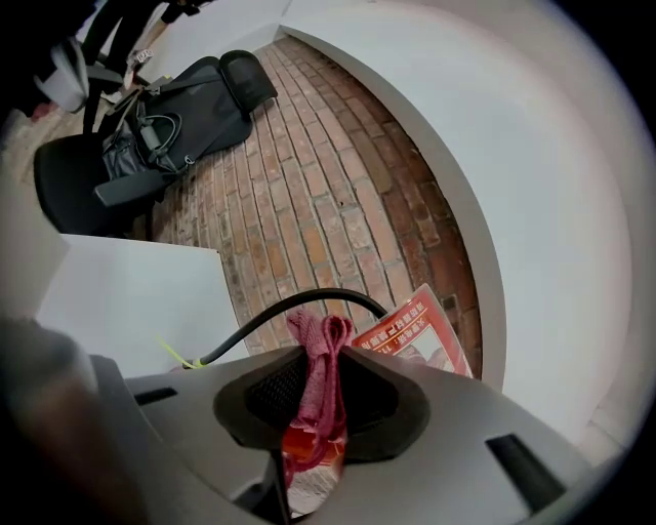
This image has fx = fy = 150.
Is distance camera to pixel (x=268, y=151) smaller than 8 inches?
=> nope
Pixel (x=373, y=240) is how far from the camera? Use a full sentence.
=> The distance between the camera and pixel (x=373, y=240) comes out to 15.2 inches.
Estimate, in the real 3D scene, the distance from the red cloth at (x=320, y=388) to pixel (x=373, y=240). Use a full sentence.
=> The vector from the red cloth at (x=320, y=388) to pixel (x=373, y=240) has a length of 14.3 inches.
What depth would a depth sensor at the camera report for the red cloth at (x=320, y=388)? Use a full sentence.
=> Relative to the camera, the red cloth at (x=320, y=388) sits at a depth of 3.1 inches.
how far away is pixel (x=400, y=134) from the camera in this shot
Use a full sentence.
=> Relative to the camera, pixel (x=400, y=134) sits at a depth of 14.1 inches.
What distance is pixel (x=459, y=319) from the camera at? Use a full sentence.
=> Seen from the camera, pixel (x=459, y=319) lies at a depth of 13.0 inches.
Could you estimate how far pixel (x=340, y=349) is from the camera? Use a full sentence.
=> The distance between the camera and pixel (x=340, y=349) comes out to 3.7 inches.
Pixel (x=268, y=151) is how far from pixel (x=349, y=334)? Use a full sentence.
=> As the crow flies, pixel (x=349, y=334) to pixel (x=268, y=151) is 24.8 inches.
